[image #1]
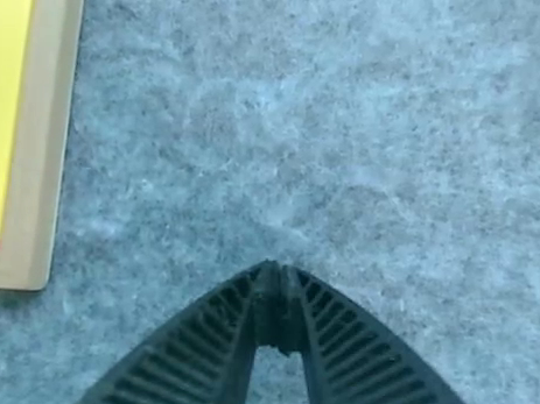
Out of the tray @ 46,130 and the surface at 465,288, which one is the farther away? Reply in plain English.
Of the tray @ 46,130 and the surface at 465,288, the more distant from the viewpoint is the tray @ 46,130.

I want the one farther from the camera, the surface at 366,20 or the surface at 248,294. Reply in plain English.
Between the surface at 366,20 and the surface at 248,294, the more distant from the lens is the surface at 366,20.

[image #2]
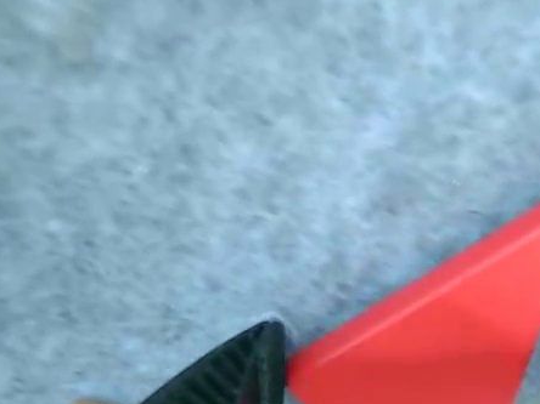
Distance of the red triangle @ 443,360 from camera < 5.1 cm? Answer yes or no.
no

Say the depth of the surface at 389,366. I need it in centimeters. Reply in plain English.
The depth of the surface at 389,366 is 10.5 cm.

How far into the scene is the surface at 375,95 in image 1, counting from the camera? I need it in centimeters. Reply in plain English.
As far as I can tell, the surface at 375,95 in image 1 is 13.6 cm from the camera.

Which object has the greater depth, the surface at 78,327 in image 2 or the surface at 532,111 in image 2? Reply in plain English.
Out of the surface at 78,327 in image 2 and the surface at 532,111 in image 2, the one further from the camera is the surface at 78,327 in image 2.

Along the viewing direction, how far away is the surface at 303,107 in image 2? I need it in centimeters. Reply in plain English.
The surface at 303,107 in image 2 is at a depth of 9.9 cm.

